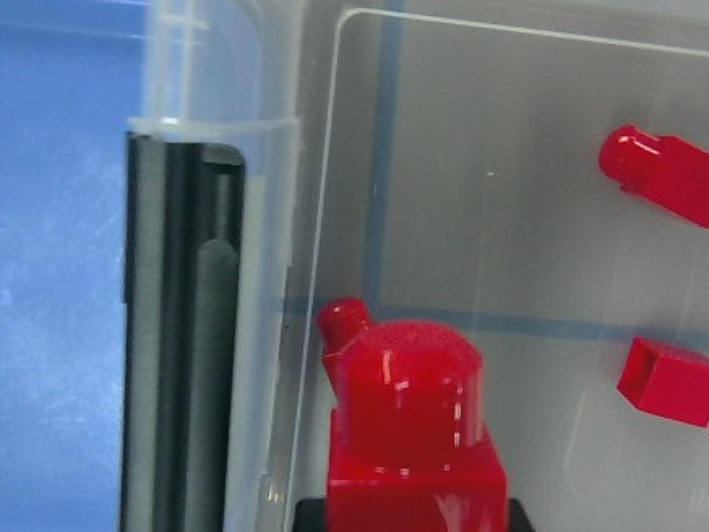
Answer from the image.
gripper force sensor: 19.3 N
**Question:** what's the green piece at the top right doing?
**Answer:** the piece at the top right is actually red, and it's just lying in the bin.

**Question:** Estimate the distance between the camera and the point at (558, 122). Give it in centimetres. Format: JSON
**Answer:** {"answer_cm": 37.8}

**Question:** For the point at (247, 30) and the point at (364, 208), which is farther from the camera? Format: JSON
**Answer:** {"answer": "point at (364, 208)"}

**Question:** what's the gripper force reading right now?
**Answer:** 19.3 N

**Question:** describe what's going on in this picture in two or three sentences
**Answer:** a red block with a rounded knob on top is up close to the camera at the bottom, apparently held between dark gripper fingers. below it is a clear plastic bin with a few more red pieces lying in it. on the left you can see the bin's edge with a dark latch or handle, and a blue surface beyond it.

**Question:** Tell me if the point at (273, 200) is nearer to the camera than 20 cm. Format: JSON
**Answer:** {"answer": false}

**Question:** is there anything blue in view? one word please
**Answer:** yes

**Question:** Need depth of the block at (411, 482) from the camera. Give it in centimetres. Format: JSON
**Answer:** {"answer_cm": 12.1}

